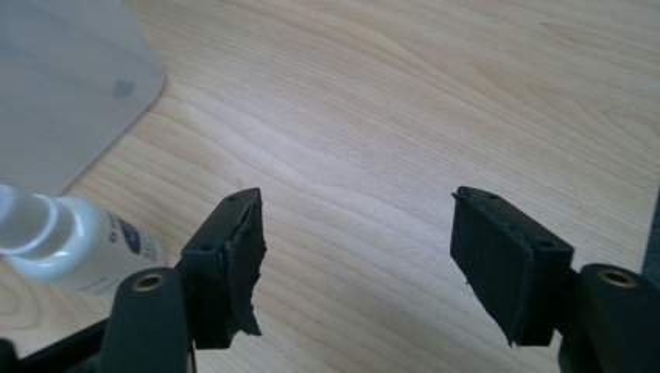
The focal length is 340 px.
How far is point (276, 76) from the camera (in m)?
0.208
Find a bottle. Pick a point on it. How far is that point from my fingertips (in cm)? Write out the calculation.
Where the fingertips would meet: at (356, 206), depth ~ 11.2 cm
Bottle: at (72, 246), depth ~ 11.0 cm
Ahead = object depth - fingertip depth = 11.0 - 11.2 = -0.2 cm
Right of the fingertips ~ -9.3 cm
Down from the fingertips ~ 1.3 cm
Distance = sqrt(ahead**2 + right**2 + down**2) = sqrt((-0.2)**2 + (-9.3)**2 + 1.3**2) = 9.4 cm
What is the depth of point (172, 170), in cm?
18.2
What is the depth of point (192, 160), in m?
0.184
